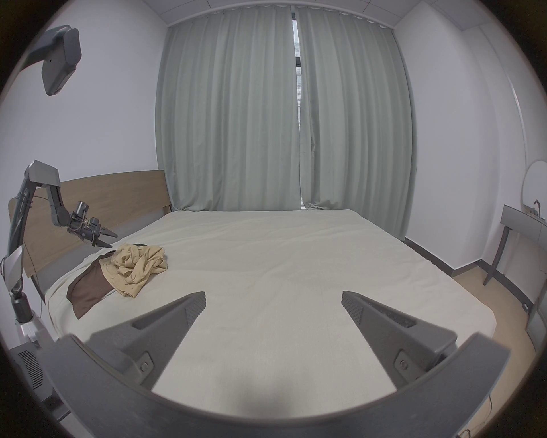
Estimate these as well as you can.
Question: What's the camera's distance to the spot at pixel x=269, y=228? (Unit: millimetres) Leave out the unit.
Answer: 1000

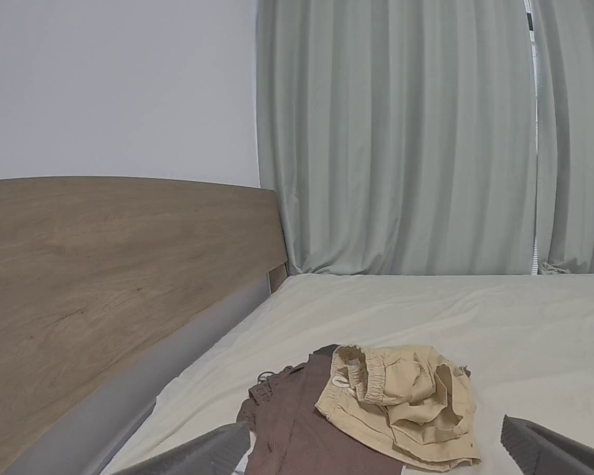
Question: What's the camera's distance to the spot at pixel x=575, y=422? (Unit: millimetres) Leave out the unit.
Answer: 236

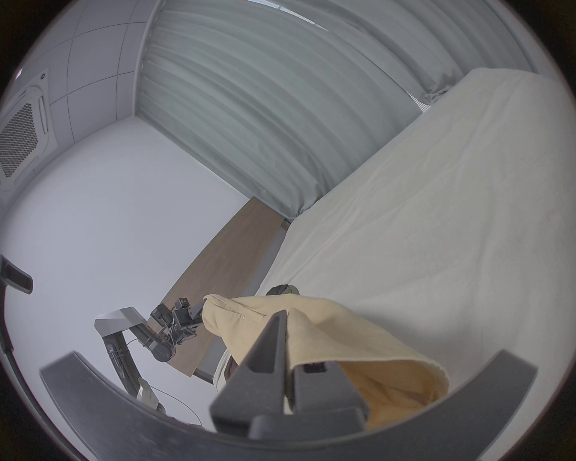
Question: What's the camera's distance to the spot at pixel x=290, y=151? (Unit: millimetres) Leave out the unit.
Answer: 1121

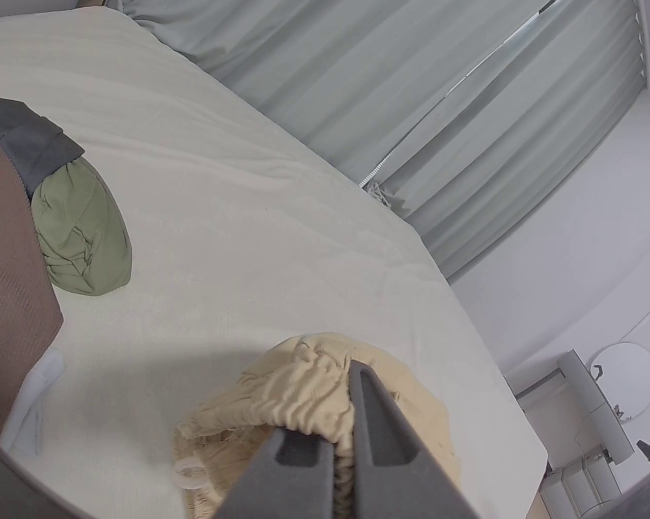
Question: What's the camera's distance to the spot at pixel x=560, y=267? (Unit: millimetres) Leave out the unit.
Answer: 1589

